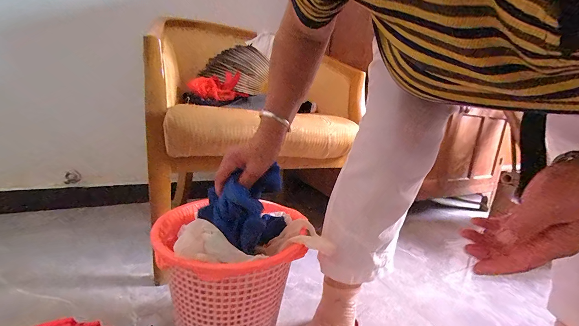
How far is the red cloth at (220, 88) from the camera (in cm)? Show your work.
Edges: (186, 85), (240, 76)
Real span: about 18.5 cm
Span in pixels = sqrt((240 - 186)^2 + (85 - 76)^2) = 55 px
Focal length: about 250 px
Distance = focal length * real span / span in pixels = 250 * 18.5 / 55 = 84.1 cm
